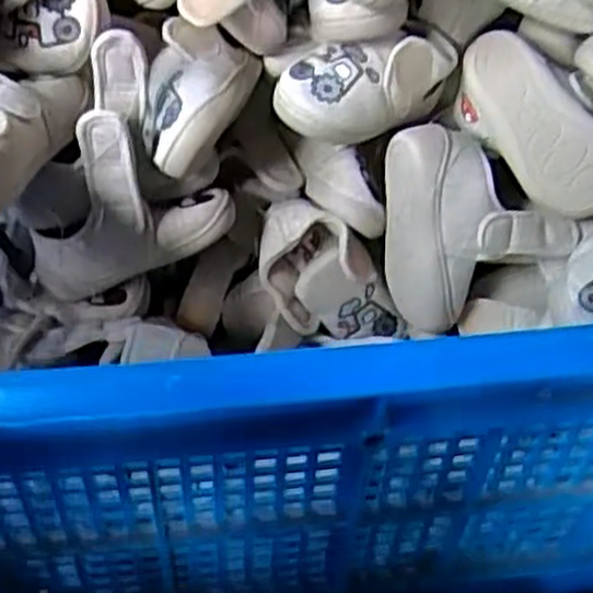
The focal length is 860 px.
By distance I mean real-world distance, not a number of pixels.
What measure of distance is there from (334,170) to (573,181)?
0.178 m

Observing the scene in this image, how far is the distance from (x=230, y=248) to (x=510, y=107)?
9.42 inches

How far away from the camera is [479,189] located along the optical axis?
2.051 feet

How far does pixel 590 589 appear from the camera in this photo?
1.763 feet

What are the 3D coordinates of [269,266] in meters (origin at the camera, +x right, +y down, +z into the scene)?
(-0.021, -0.023, 0.682)

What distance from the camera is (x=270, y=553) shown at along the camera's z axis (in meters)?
0.453

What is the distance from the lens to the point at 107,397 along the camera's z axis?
1.069ft

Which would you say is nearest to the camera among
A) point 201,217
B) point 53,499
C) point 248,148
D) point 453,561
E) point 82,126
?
point 53,499

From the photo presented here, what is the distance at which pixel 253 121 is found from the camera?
0.669 metres

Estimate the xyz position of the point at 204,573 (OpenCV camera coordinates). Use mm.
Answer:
(-50, 151, 460)

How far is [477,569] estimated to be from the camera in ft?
1.608

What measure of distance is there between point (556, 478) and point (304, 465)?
13.4 centimetres

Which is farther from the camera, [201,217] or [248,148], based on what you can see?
[248,148]

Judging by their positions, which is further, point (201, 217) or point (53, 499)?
point (201, 217)

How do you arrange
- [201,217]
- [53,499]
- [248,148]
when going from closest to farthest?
[53,499] → [201,217] → [248,148]

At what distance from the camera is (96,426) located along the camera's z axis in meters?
0.343

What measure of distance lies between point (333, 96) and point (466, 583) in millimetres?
330

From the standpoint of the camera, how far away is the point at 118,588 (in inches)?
18.06

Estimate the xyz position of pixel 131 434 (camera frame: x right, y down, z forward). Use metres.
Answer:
(-0.067, 0.056, 0.344)

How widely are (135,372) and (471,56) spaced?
17.13 inches

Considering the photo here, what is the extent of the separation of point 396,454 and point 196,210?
0.950 ft

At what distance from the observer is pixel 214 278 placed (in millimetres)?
708

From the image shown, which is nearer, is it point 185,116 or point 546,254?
point 185,116
